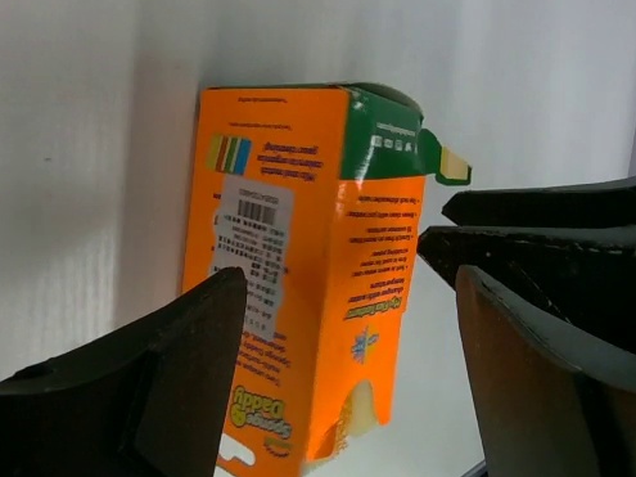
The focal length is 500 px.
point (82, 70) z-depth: 15.9 cm
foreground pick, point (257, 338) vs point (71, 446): Point (71, 446)
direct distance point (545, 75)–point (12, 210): 40.1 cm
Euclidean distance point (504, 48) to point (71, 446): 36.5 cm
